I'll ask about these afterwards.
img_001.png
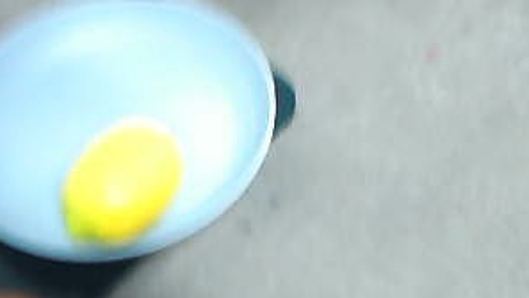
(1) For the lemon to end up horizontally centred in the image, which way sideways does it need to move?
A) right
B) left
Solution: A) right
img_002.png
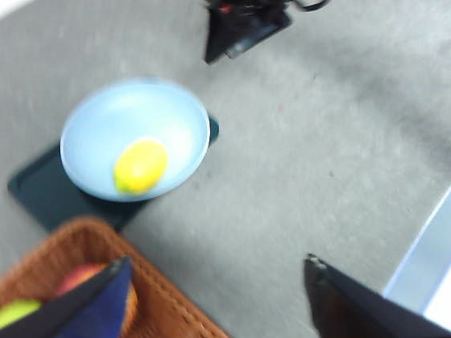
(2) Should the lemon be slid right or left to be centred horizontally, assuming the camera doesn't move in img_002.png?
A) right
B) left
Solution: A) right
